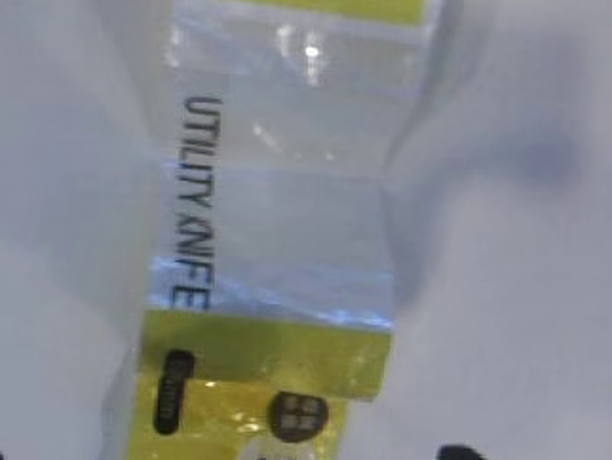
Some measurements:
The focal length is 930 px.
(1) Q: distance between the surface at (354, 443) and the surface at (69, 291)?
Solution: 0.060 metres
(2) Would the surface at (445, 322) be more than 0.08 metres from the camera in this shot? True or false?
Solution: True
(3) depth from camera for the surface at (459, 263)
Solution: 0.169 metres
